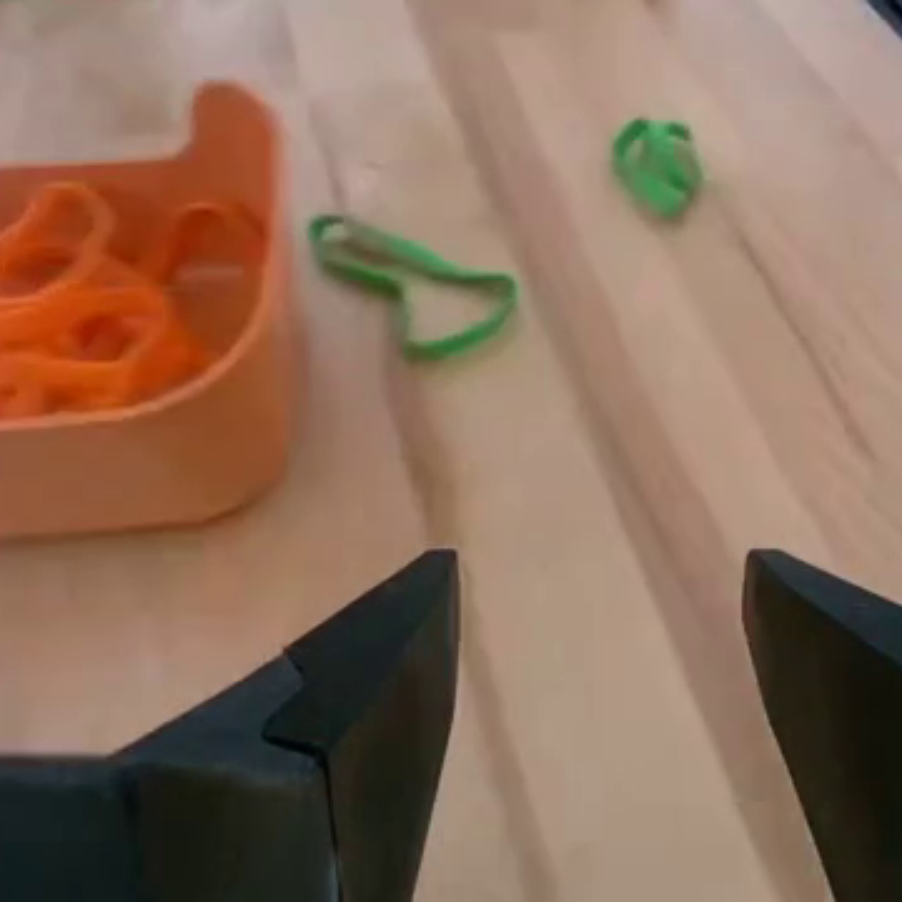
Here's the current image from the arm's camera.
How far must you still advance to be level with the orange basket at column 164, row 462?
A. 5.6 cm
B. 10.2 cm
A
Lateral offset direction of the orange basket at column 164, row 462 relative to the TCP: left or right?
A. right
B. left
B
